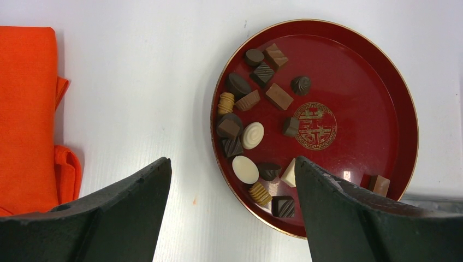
Does the orange cloth at pixel x=41, y=172 need moving right or left to be centred horizontally in the frame? Answer: Right.
Horizontally in the photo, is the path from the orange cloth at pixel x=41, y=172 to the red plate at pixel x=356, y=137 to the right or to the left? Answer: Right.
Ignoring horizontal offset, is the chocolate at pixel x=278, y=97 down or up from the red plate at pixel x=356, y=137 in the frame? Answer: Up.
